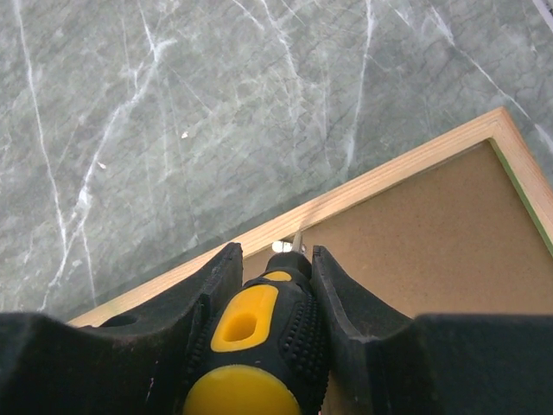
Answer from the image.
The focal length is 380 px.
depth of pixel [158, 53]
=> About 12.1 inches
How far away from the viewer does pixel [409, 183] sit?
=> About 10.0 inches
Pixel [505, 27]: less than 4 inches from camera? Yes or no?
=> No
